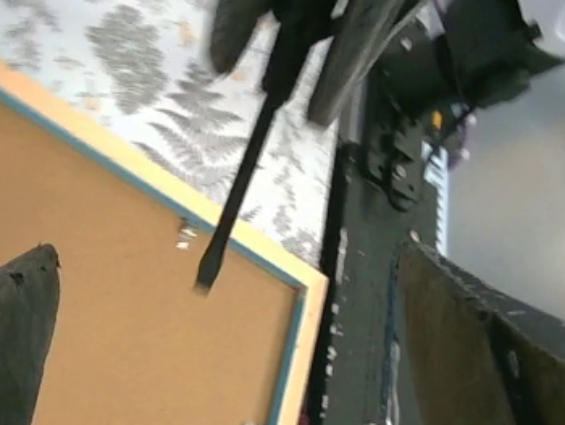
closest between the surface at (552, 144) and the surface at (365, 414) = surface at (365, 414)
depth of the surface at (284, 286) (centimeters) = 42.2
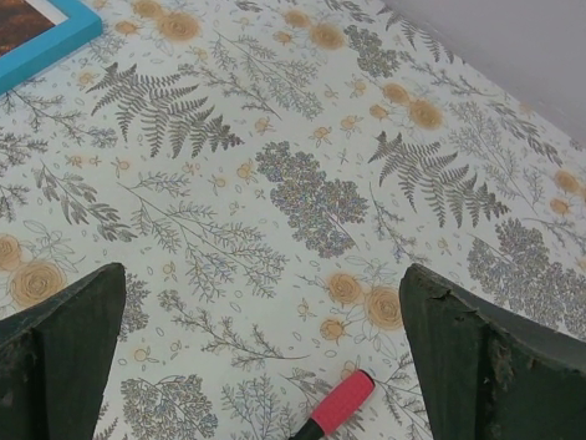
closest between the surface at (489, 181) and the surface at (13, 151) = surface at (13, 151)
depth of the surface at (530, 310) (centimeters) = 46.8
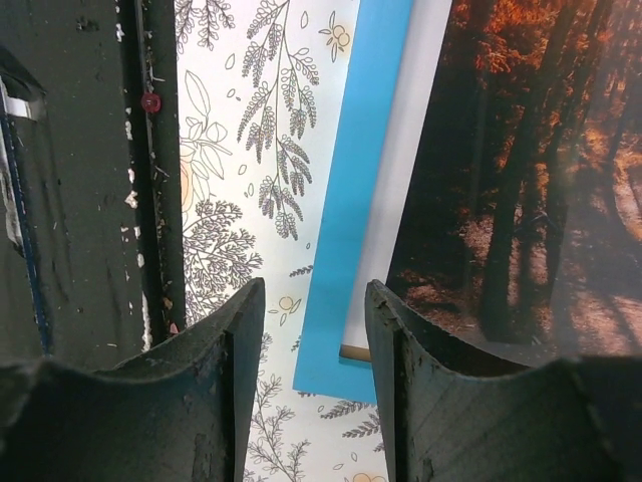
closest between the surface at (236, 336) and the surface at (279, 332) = surface at (236, 336)
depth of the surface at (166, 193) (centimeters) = 20.3
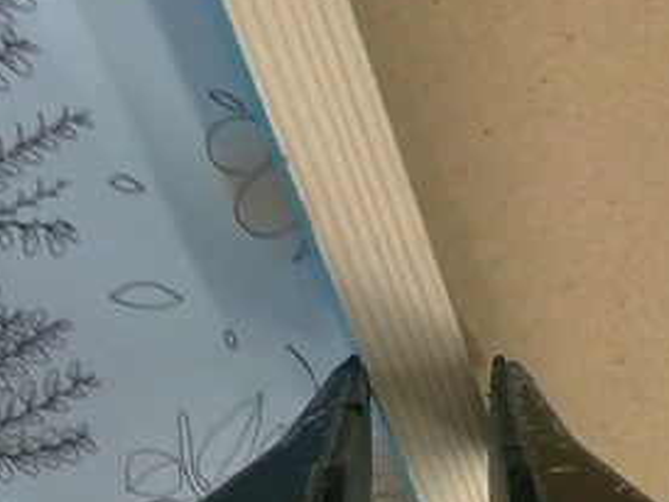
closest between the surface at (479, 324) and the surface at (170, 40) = surface at (170, 40)
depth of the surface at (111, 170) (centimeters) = 14.1
